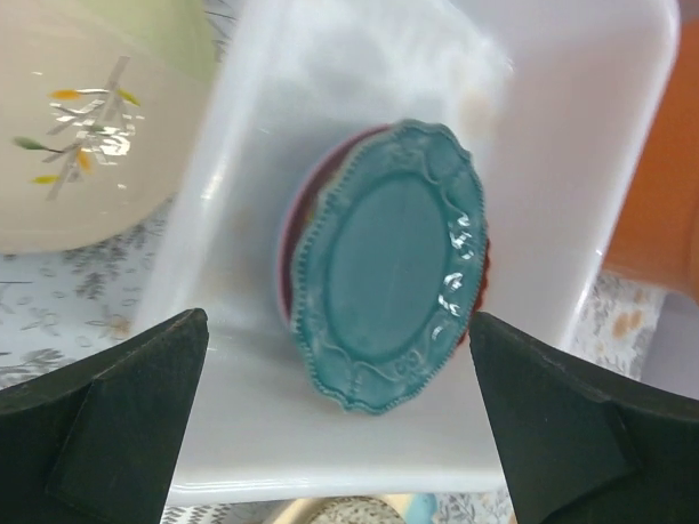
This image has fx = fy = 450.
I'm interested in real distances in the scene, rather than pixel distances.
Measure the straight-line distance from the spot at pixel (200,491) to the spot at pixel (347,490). 3.5 inches
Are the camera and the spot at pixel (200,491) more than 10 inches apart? nope
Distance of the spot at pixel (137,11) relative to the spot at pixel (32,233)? 5.7 inches
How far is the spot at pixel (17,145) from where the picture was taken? 9.6 inches
